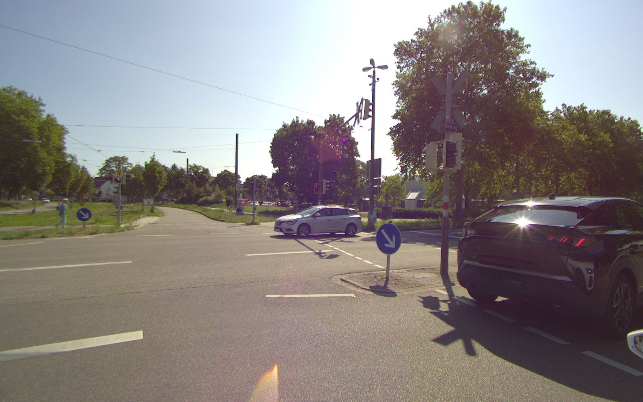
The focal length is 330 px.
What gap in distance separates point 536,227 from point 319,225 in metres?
12.5

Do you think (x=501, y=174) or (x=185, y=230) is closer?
(x=185, y=230)

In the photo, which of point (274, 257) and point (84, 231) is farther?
point (84, 231)

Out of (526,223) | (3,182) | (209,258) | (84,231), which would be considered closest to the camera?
(526,223)

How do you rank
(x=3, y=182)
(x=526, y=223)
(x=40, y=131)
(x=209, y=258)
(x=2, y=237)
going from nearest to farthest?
(x=526, y=223) < (x=209, y=258) < (x=2, y=237) < (x=40, y=131) < (x=3, y=182)

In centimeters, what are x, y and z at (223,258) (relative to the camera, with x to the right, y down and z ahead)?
(-246, 130, 807)

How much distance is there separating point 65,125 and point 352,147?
47819 mm

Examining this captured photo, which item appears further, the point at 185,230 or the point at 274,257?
the point at 185,230

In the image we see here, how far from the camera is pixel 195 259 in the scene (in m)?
8.10

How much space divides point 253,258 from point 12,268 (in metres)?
4.73

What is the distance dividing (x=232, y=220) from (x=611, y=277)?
72.8 ft

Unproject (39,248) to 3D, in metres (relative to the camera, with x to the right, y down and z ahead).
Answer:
(-8.01, 1.21, 9.29)

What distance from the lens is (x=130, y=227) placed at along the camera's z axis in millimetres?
16557

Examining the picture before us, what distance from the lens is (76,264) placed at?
7121 millimetres

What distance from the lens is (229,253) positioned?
906 cm

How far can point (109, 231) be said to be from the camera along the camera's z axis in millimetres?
14028

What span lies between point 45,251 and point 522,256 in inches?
432

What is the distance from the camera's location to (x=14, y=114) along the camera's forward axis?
42.3 metres

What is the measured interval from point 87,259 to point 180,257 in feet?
6.67

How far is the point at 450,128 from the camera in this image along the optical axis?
735 cm

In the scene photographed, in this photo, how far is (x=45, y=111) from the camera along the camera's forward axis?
46.9m

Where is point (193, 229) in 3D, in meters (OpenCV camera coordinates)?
(-6.18, 1.21, 15.57)

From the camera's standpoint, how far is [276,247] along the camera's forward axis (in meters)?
10.5
